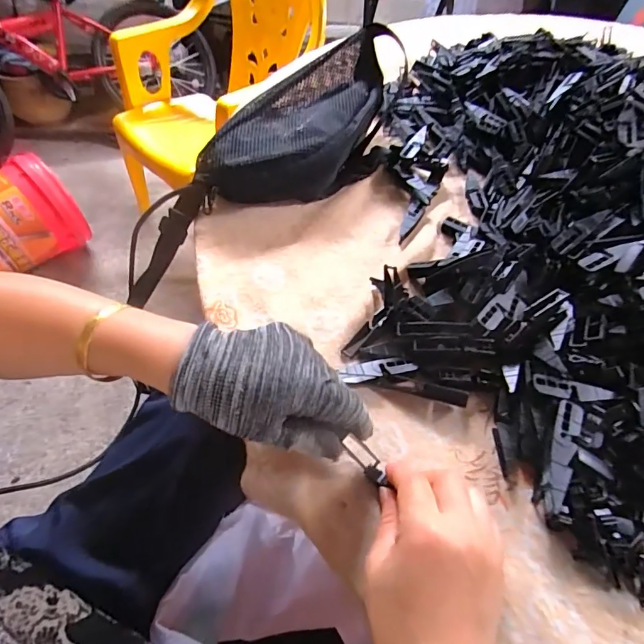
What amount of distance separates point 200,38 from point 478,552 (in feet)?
6.662

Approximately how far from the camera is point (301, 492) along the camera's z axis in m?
0.299

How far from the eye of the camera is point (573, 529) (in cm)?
28.7

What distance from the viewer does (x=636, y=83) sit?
18.53 inches

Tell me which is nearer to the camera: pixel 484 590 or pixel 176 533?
pixel 484 590

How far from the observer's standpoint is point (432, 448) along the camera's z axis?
322 mm

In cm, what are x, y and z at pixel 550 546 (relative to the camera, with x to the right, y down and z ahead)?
(14.9, 14.6, 28.4)

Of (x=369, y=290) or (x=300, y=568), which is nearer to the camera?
(x=369, y=290)

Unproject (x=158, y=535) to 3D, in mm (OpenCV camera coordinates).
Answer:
(-147, 192, 393)

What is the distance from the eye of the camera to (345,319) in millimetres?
383

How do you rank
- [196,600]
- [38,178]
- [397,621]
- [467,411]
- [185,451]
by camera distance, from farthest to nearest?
[38,178] → [196,600] → [185,451] → [467,411] → [397,621]

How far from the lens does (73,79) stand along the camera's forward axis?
61.99 inches

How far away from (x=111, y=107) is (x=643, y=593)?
194.4 centimetres

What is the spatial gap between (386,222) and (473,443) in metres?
0.245

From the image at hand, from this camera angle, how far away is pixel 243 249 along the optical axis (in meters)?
0.429

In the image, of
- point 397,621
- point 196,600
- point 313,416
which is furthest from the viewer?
point 196,600

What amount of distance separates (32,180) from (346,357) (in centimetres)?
127.1

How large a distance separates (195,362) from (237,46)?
1.403 m

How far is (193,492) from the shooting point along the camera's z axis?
0.410 meters

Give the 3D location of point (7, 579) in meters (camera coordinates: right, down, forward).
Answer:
(-0.202, 0.165, 0.281)

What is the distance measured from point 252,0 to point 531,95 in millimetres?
1025

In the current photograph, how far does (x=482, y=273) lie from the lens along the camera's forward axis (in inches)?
14.44

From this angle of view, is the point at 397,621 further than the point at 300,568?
No
